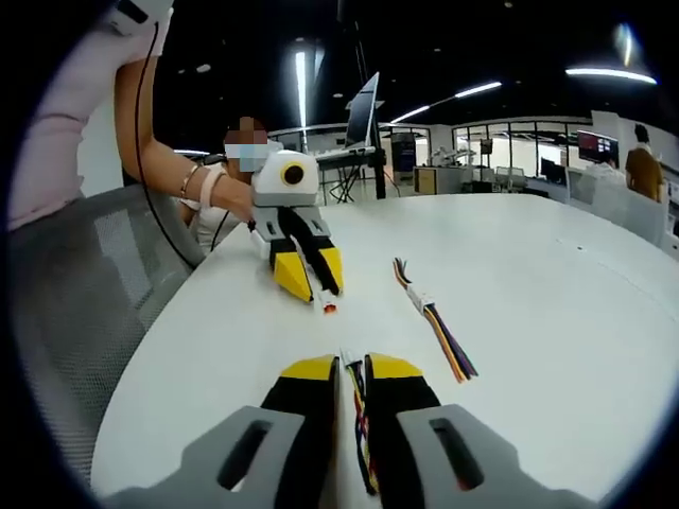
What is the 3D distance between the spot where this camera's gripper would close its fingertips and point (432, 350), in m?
0.04

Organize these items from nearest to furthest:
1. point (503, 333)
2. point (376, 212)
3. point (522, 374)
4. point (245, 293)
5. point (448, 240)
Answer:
point (522, 374) → point (503, 333) → point (245, 293) → point (448, 240) → point (376, 212)

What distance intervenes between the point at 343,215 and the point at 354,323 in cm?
37.4

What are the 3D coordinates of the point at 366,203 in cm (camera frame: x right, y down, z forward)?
(5.6, -16.2, 63.0)

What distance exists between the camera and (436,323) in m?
0.15

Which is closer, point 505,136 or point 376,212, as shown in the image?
point 376,212

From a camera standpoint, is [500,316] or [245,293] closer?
[500,316]

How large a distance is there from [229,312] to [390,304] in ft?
0.49

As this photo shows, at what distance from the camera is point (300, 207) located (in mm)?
262

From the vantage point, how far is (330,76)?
3138mm

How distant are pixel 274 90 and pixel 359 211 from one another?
4.33 metres

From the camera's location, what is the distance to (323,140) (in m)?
5.53

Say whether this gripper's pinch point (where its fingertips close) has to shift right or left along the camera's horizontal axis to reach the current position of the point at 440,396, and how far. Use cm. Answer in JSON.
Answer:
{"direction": "right", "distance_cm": 4.0}

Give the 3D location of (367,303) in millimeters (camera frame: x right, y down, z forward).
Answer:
(18, 38, 188)

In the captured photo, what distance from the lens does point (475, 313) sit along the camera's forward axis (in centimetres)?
15.5

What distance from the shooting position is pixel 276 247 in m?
0.20

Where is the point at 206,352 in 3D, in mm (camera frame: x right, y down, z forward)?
(-109, 72, 137)

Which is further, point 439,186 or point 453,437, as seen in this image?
point 439,186

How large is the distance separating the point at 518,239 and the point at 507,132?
20.717ft

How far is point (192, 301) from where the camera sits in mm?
206

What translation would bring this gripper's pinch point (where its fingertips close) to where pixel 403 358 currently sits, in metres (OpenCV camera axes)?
(0.024, 0.008, 0.000)

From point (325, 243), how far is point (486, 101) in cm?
602.8

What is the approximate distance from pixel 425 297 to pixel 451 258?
10.4cm

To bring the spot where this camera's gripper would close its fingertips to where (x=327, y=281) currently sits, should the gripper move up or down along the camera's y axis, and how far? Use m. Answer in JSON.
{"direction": "up", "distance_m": 0.034}

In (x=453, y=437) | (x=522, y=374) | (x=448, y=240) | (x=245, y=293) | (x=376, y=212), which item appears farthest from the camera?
(x=376, y=212)

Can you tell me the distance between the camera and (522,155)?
3.85 m

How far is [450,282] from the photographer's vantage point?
0.668 ft
